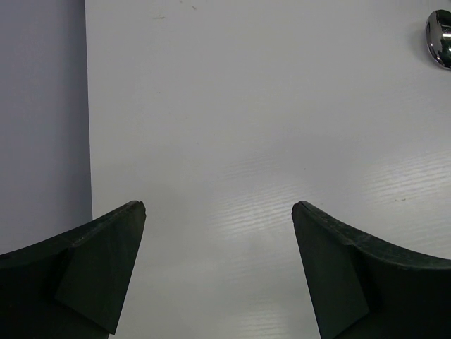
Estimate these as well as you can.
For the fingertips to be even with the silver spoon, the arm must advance 21 cm.
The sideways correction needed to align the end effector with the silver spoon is 22 cm right.
